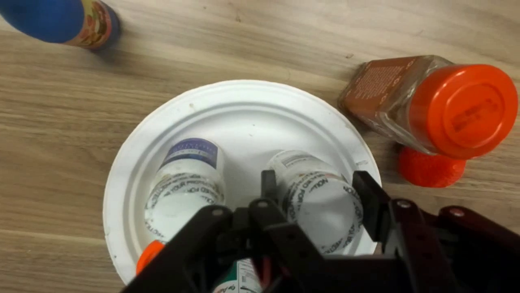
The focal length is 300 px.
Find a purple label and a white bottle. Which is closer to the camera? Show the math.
Purple label: pixel (196, 149), depth ≈ 20.1 cm
White bottle: pixel (320, 202), depth ≈ 14.6 cm
Compare the depths: 14.6 < 20.1
Closer: white bottle
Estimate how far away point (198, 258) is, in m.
0.094
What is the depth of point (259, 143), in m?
0.238
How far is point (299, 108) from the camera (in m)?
0.216
